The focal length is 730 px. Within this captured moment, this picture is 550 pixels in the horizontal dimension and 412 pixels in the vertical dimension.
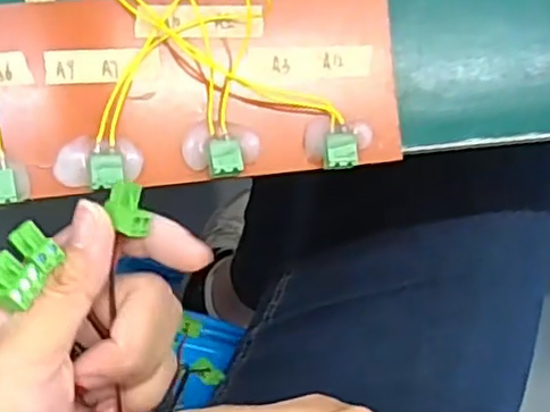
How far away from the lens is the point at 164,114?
11.17 inches

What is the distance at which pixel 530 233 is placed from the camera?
48.5 centimetres

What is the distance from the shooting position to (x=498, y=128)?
33.5cm

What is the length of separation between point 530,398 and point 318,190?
0.81 meters

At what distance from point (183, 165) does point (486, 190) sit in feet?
0.75

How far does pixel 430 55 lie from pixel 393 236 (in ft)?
0.55

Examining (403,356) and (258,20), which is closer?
(258,20)

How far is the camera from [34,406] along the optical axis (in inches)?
9.62

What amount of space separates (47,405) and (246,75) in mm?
146

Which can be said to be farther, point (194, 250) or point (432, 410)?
point (432, 410)

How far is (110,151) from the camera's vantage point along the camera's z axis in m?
0.27

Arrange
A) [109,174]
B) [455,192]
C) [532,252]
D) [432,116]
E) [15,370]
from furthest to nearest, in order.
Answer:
[532,252] > [455,192] > [432,116] > [109,174] > [15,370]

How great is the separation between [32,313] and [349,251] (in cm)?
27.7

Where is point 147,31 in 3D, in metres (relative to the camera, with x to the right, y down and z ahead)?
(-0.049, -0.066, 0.283)

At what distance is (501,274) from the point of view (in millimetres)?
472

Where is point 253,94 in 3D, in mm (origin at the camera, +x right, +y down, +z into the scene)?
(-9, -43, 291)

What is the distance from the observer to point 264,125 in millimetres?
292

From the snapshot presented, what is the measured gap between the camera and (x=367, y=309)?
468 millimetres

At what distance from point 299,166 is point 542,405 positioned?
101.5 cm

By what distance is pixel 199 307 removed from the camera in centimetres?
76.2

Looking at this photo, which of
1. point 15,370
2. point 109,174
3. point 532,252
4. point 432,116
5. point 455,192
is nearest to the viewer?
point 15,370

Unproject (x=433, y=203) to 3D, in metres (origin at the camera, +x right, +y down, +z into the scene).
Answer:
(0.095, -0.001, 0.451)

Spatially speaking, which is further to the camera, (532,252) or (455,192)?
(532,252)
